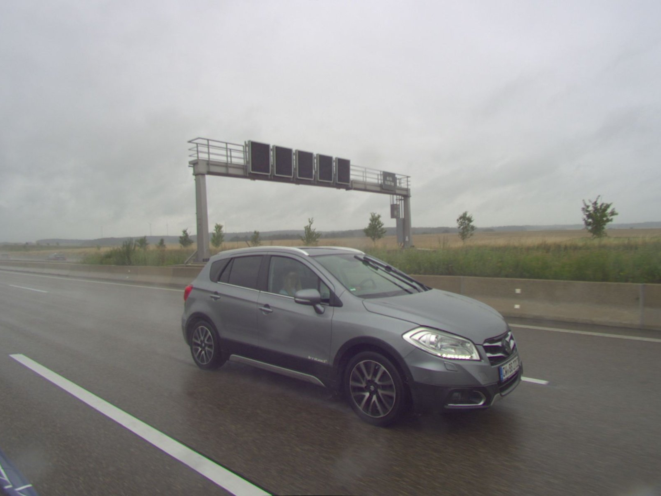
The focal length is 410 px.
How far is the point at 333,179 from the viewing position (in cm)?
2597

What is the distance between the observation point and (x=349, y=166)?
27139mm

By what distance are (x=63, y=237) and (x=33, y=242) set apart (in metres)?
0.24

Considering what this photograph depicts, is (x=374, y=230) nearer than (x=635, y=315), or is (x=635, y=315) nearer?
(x=635, y=315)

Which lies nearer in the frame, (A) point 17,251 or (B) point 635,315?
(A) point 17,251

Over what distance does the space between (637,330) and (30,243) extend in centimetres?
963

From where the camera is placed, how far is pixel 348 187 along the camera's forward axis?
27570 millimetres

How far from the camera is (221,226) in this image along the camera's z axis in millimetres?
62676

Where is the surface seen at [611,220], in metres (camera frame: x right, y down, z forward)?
(20.45, -1.97, 30.73)

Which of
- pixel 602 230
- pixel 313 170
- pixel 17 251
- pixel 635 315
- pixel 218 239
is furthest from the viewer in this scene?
pixel 218 239

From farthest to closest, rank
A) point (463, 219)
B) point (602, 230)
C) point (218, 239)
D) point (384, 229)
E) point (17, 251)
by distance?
point (218, 239)
point (384, 229)
point (463, 219)
point (602, 230)
point (17, 251)

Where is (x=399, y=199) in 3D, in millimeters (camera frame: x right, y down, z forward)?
(5701, -3918, 34335)

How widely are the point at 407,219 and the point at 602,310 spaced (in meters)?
25.9

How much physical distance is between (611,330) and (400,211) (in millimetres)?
26716

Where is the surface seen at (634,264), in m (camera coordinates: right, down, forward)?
(6.16, 0.33, 8.59)

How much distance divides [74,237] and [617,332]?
9262 mm

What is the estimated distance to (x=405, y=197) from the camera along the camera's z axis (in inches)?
1344

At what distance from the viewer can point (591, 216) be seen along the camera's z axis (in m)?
30.6

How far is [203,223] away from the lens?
19.0 metres

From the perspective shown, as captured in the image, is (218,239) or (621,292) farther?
(218,239)

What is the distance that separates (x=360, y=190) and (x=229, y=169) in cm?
1140

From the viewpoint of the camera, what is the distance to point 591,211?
99.4ft

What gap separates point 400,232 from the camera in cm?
3424
